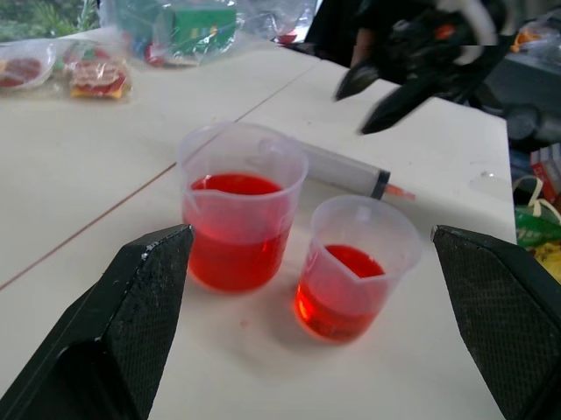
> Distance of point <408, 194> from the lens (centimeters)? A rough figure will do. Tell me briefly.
The estimated depth of point <408, 194> from the camera is 41 cm.
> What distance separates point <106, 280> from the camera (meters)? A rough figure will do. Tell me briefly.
In this image, the depth of point <106, 280> is roughly 0.07 m.
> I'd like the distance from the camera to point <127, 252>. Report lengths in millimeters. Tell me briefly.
The camera is separated from point <127, 252> by 74 mm.
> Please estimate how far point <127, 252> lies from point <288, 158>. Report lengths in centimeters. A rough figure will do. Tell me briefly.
A string stretched from point <127, 252> to point <288, 158> would measure 21 cm.
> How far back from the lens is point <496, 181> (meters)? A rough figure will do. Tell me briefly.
Point <496, 181> sits 0.48 m from the camera.
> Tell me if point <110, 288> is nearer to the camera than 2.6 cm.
No
